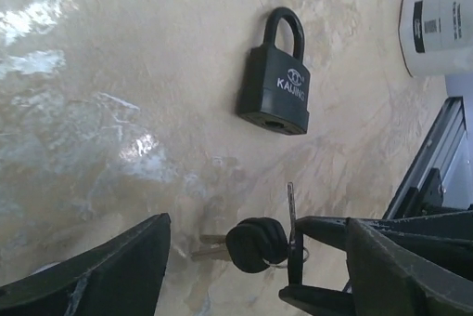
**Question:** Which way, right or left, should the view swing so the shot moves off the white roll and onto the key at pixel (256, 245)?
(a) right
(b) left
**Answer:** (b) left

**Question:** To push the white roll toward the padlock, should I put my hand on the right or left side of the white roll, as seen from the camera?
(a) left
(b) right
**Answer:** (b) right

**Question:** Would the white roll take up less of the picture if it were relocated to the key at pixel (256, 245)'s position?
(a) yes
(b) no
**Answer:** (b) no

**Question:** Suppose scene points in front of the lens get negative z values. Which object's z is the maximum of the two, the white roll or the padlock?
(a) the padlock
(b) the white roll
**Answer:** (a) the padlock

